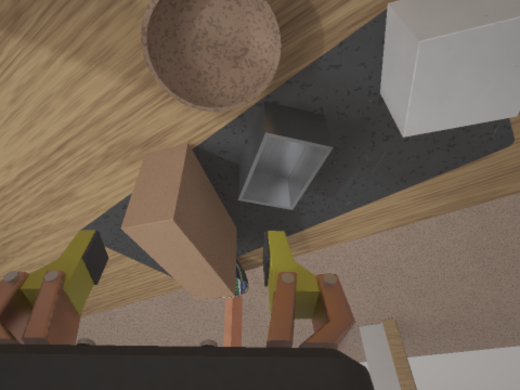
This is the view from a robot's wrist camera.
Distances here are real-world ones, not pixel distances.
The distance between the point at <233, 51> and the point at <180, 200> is 0.162 m.
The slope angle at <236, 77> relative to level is 38 degrees.
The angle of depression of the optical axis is 40 degrees.
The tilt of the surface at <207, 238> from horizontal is 90 degrees.
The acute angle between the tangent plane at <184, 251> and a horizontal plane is 0 degrees.
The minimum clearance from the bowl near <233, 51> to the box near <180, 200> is 0.077 m.
